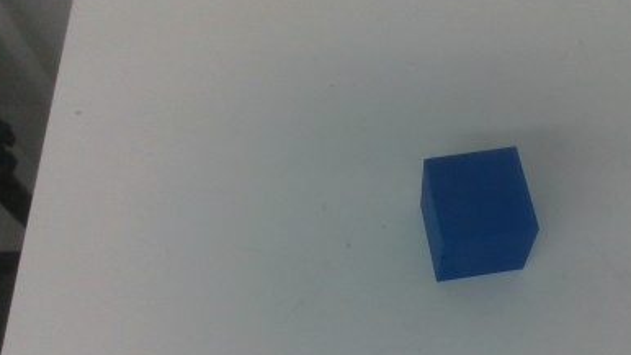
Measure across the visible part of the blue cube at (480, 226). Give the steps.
Actual span ≈ 6.6 cm
Edges: (469, 152), (488, 273)
Apparent span = √((488 − 469)² + (273 − 152)²) = 122 px
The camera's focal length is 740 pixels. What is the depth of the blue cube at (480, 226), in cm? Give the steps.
Depth = focal length × actual span ÷ apparent span = 740 × 6.6 ÷ 122 = 40.0 cm
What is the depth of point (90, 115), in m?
0.457
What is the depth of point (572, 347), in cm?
38.9
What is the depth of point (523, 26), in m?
0.484
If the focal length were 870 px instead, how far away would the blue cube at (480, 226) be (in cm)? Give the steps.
Depth = focal length × actual span ÷ apparent span = 870 × 6.6 ÷ 122 = 47.1 cm
